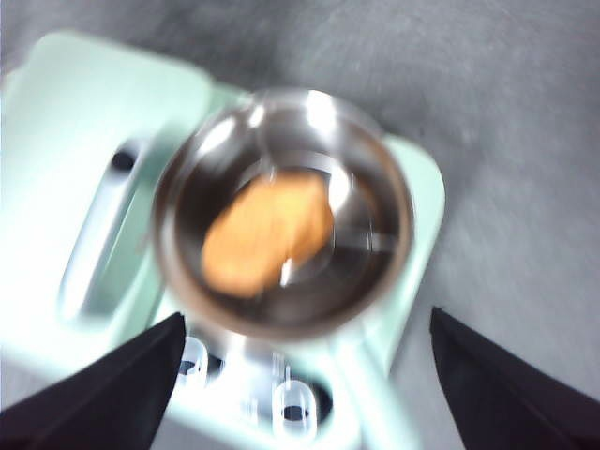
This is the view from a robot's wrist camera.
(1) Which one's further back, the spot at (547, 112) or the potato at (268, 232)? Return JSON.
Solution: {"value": "spot at (547, 112)"}
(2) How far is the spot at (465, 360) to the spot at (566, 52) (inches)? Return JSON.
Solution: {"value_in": 14.4}
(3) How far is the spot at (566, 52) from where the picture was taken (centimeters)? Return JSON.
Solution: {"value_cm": 35.9}
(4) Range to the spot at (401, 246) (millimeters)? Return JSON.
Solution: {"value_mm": 227}
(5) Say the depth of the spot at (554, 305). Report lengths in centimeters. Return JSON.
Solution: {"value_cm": 34.3}
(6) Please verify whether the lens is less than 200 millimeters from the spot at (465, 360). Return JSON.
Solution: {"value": true}
